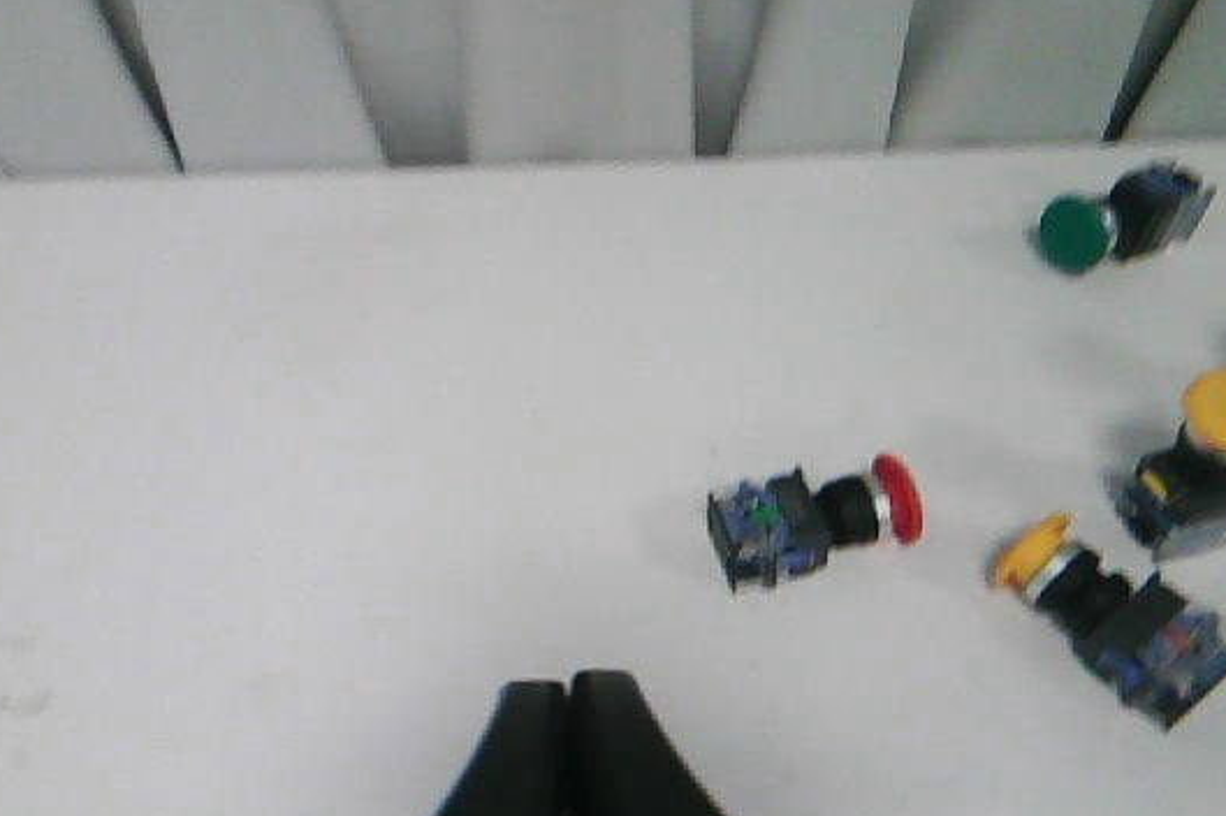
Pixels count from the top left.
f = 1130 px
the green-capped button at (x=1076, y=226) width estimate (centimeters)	3
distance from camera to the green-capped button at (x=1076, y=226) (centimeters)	50
